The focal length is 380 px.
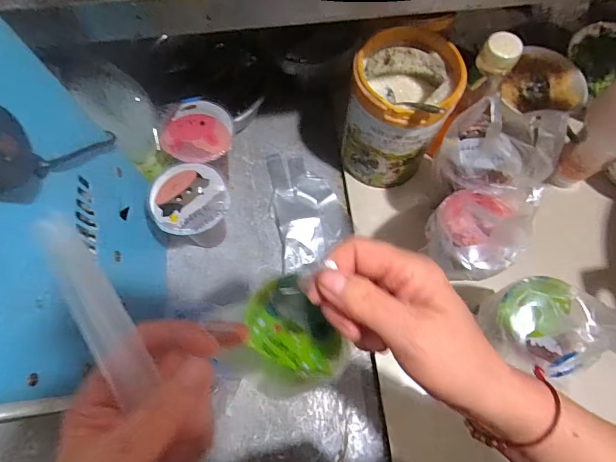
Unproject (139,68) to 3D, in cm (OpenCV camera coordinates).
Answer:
(-27.3, -26.2, 61.0)

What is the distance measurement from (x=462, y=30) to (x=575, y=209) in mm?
393

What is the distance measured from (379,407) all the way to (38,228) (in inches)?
16.68

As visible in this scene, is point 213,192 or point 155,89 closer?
point 213,192

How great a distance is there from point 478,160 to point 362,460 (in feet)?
1.291

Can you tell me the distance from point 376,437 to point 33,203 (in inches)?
17.62

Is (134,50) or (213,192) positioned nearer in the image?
(213,192)

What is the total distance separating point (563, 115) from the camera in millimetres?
372

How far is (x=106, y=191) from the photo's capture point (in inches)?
15.64

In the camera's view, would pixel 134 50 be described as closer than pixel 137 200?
No

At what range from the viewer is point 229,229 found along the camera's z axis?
0.575 metres

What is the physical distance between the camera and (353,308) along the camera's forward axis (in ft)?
0.660

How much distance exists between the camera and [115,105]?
1.525 ft

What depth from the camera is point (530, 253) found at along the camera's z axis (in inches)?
23.22

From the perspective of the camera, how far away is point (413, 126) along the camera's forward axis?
0.441m

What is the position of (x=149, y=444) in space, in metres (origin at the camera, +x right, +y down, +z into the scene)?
(-0.071, 0.096, 0.169)

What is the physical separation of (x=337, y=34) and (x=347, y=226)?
0.993ft

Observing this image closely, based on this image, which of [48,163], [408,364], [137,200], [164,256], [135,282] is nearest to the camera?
[408,364]

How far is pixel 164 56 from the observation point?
617mm

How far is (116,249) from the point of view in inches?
15.72

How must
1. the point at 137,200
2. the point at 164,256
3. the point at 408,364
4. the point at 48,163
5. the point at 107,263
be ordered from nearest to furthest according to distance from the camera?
the point at 408,364
the point at 48,163
the point at 107,263
the point at 137,200
the point at 164,256

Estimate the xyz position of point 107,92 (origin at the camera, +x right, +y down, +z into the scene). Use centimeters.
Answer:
(-25.4, -17.5, 47.7)

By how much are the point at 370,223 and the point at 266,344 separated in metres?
0.305
